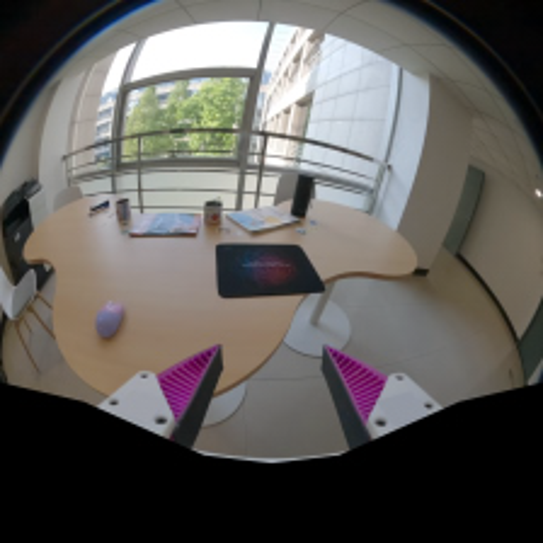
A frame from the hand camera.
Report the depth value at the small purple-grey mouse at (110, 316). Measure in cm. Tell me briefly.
Depth: 35 cm.
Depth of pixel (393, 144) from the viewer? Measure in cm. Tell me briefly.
Estimated at 175 cm.
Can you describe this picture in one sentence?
A gripper with magenta ribbed fingers faces a curved wooden table holding a purple mouse, a dark mat and a few other items, with a large window behind it.
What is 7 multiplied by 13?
7 multiplied by 13 is 91.
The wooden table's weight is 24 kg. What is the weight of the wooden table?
24 kg
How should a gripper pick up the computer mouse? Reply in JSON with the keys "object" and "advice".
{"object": "computer mouse", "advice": "Grip it gently by its two sides, avoid pressing the buttons, and lift it straight up."}
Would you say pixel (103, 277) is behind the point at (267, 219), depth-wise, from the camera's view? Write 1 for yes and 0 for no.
0
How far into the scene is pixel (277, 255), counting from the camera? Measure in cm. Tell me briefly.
Around 69 cm.
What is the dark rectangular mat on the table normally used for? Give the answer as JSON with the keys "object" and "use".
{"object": "mouse mat", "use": "giving a computer mouse a smooth surface to move on"}
